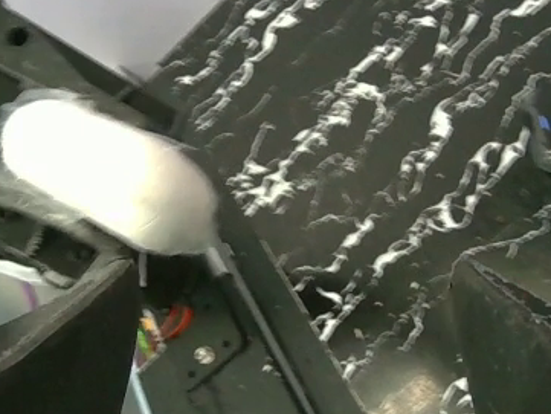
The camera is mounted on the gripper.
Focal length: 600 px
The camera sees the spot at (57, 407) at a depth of 0.10 meters.
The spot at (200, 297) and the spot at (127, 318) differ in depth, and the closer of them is the spot at (127, 318).
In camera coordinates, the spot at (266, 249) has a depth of 0.51 meters.
